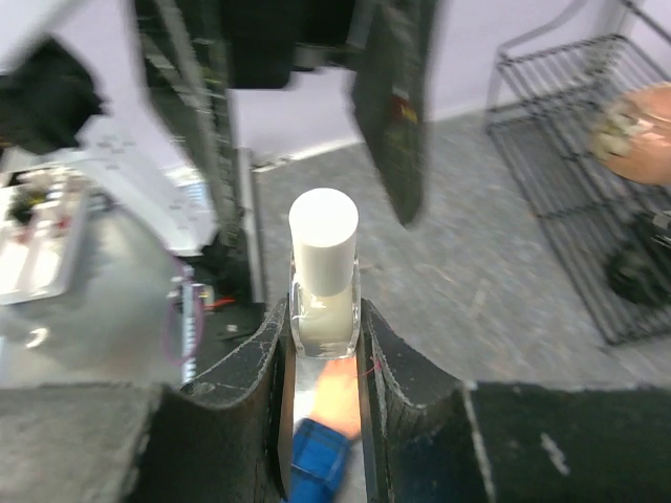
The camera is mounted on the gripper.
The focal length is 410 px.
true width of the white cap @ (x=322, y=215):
0.014 m
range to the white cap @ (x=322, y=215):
0.093 m
